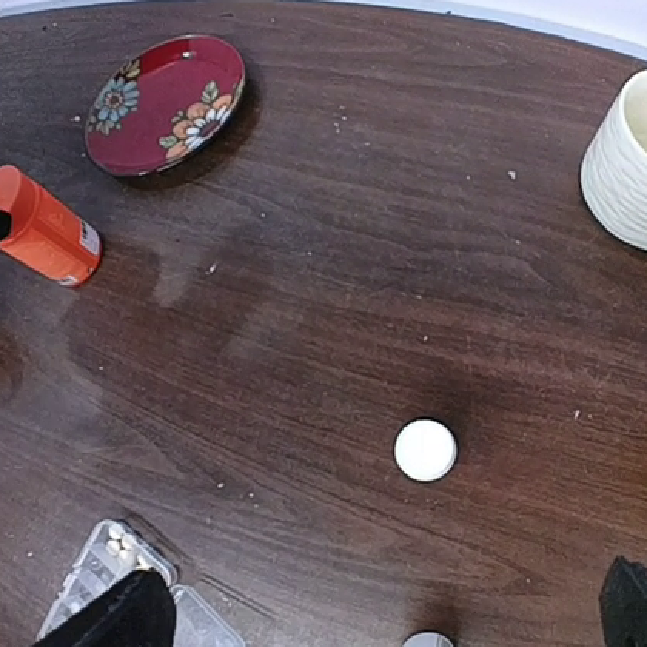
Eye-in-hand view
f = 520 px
compared to the orange bottle, the red patterned plate at (171,97) is more to the right in this shot.
Gripper direction (vertical, image) to get closer to the orange bottle: up.
The vertical direction in the picture that takes the red patterned plate at (171,97) to the orange bottle is down.
